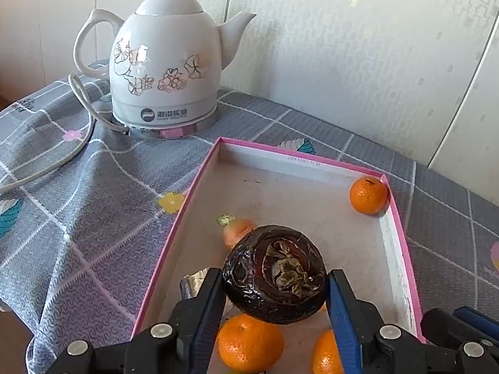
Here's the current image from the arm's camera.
If the gripper is at the image centre, which way, left or right, must it move in the image to get away from the white floral kettle at (171, 55)?
A. left
B. right
B. right
If we want the dark brown wrinkled fruit at (273, 271) and the white floral kettle at (171, 55) less likely to touch, which way should the white floral kettle at (171, 55) be nudged sideways in the picture, right or left?
A. right
B. left
B. left
If a sonar at the camera pinged, whose echo would come back last, the dark brown wrinkled fruit at (273, 271) or the white floral kettle at (171, 55)?
A. the dark brown wrinkled fruit
B. the white floral kettle
B. the white floral kettle
